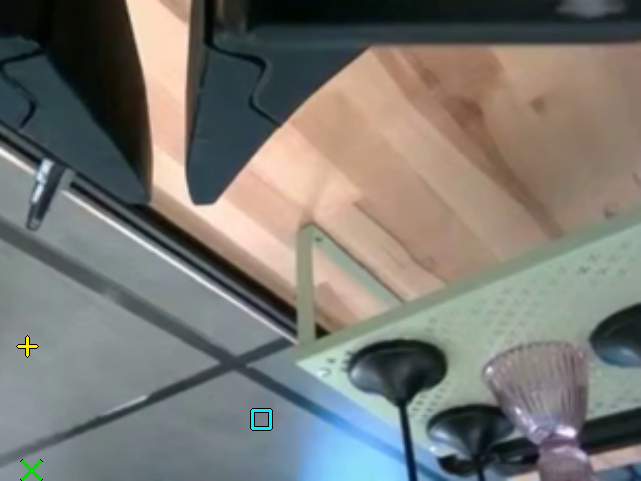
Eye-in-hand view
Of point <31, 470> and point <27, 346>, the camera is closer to point <27, 346>.
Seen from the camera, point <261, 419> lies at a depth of 2.67 meters.
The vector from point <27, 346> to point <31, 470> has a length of 1.30 meters.
